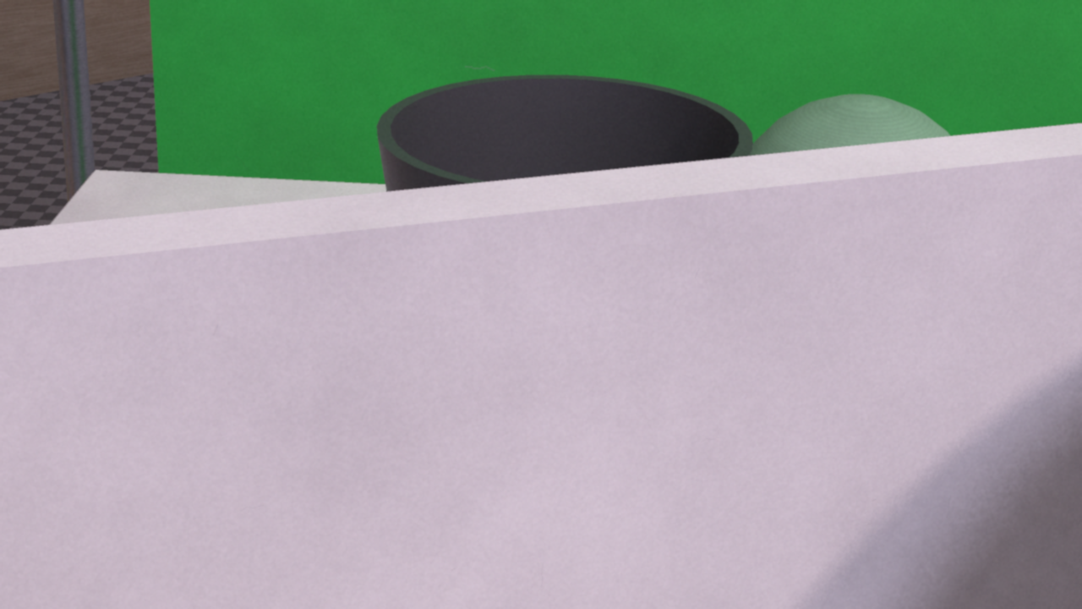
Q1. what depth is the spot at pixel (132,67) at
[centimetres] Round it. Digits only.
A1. 356

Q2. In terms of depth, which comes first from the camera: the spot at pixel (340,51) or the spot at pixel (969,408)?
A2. spot at pixel (969,408)

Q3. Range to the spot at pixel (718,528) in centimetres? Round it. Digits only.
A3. 31

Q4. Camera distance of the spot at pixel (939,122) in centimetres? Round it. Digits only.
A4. 73

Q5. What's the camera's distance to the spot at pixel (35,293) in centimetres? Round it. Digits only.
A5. 25

